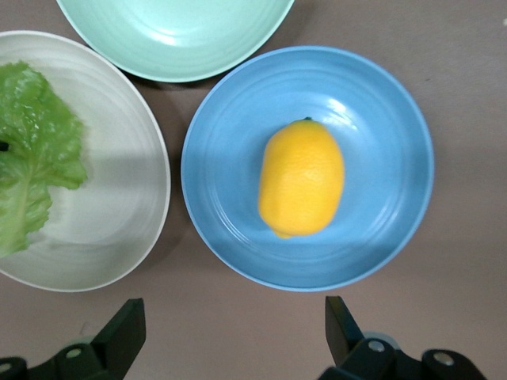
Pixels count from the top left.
how wide would u say the lemon is
Report lengths in mm. Answer in JSON.
Answer:
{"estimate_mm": 57}
which of the lemon and the lettuce does the camera see from farther away
Answer in JSON.
Answer:
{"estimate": "lettuce"}
Estimate the camera's range to the beige plate at (119, 198). Report lengths in mm. Answer in JSON.
Answer:
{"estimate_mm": 284}
I'm curious how wide the blue plate at (380, 119) is. Report lengths in mm. Answer in JSON.
Answer:
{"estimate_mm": 195}
What is the longest measurement of the lemon, in mm? Answer in JSON.
Answer:
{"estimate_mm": 85}
